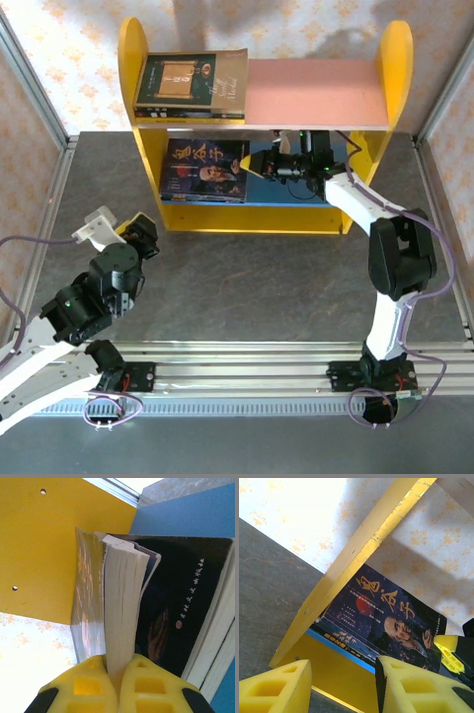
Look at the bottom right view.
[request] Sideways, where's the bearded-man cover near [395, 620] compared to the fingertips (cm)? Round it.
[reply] 8 cm to the right
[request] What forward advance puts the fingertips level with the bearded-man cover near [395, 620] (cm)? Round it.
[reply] ~21 cm
